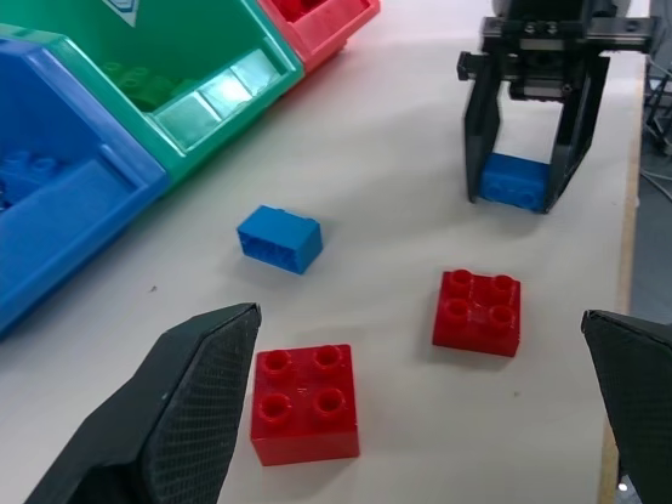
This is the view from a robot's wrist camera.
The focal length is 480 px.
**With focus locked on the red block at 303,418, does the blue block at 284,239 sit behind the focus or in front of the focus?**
Behind the focus

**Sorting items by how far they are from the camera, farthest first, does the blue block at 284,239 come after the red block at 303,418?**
No

